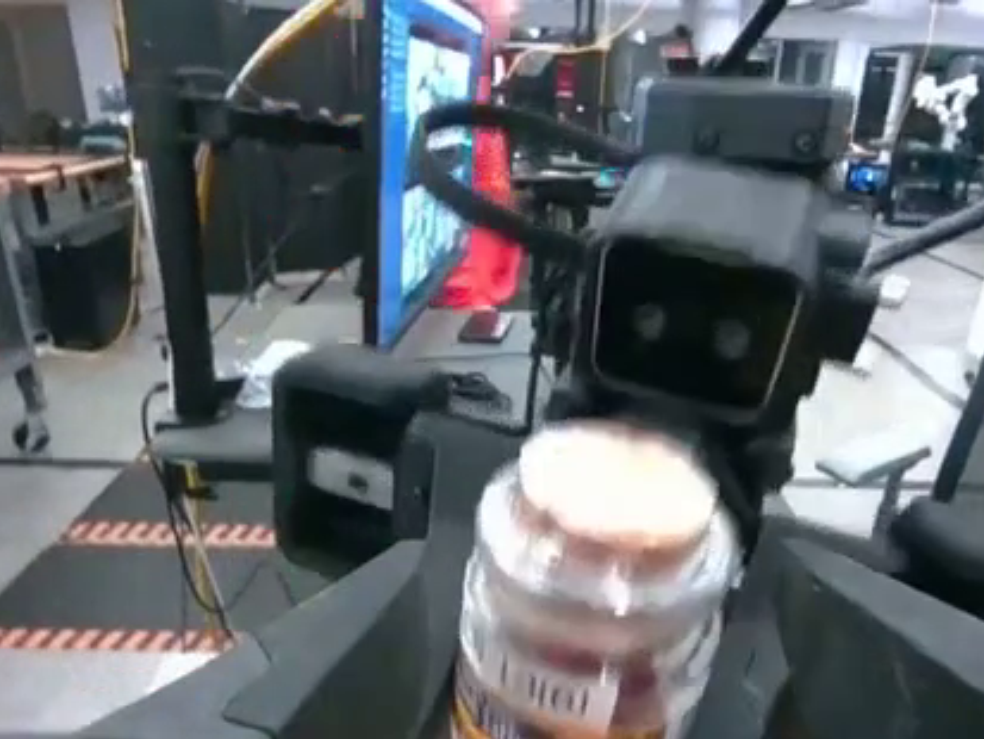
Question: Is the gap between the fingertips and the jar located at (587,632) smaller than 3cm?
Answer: yes

